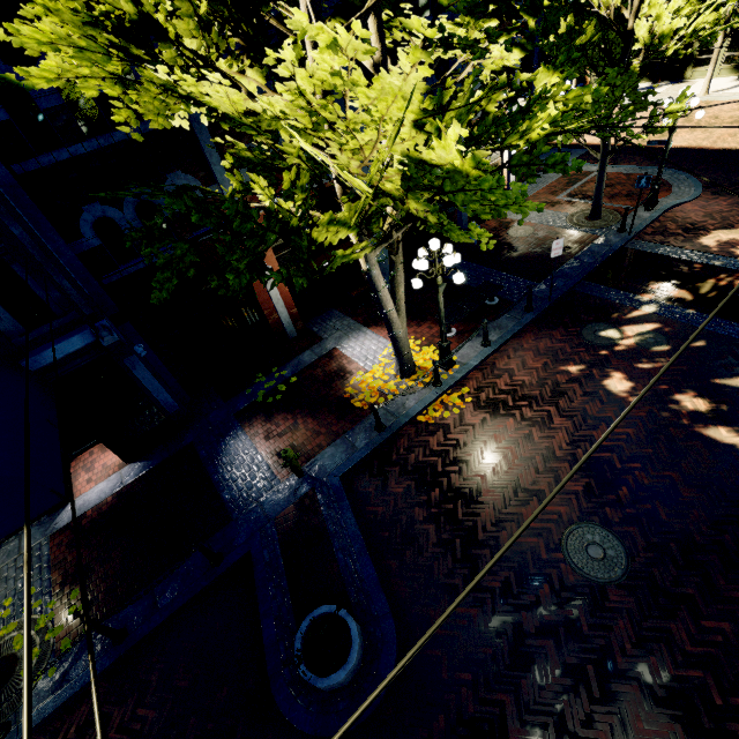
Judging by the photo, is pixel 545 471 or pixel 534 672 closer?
pixel 534 672

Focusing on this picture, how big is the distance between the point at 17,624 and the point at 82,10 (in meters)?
10.6

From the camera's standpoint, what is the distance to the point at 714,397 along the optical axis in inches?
317

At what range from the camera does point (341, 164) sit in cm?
516

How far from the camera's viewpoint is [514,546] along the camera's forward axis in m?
6.76

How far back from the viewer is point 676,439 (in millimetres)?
7566

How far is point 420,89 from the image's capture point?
3.47 m

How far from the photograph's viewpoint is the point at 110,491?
958 centimetres

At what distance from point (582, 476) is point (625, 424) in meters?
1.71

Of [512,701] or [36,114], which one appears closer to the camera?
[512,701]

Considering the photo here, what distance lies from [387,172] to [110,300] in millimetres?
7828

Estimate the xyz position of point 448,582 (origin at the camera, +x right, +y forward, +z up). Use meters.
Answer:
(1.41, 6.57, -3.79)

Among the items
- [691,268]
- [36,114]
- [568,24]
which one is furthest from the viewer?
[691,268]

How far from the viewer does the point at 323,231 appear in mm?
5758

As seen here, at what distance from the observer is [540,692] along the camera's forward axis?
532 centimetres

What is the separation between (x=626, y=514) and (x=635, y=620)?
1735 millimetres

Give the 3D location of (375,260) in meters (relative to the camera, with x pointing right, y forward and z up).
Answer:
(0.13, 7.69, 2.27)

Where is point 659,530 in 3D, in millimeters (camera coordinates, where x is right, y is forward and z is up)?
(5075, 6457, -2815)

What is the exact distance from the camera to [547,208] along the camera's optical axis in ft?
52.2

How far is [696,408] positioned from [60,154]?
47.1 ft

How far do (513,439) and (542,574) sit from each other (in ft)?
9.19

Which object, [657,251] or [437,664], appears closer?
[437,664]

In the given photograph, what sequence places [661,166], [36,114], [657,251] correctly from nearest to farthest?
[36,114]
[657,251]
[661,166]
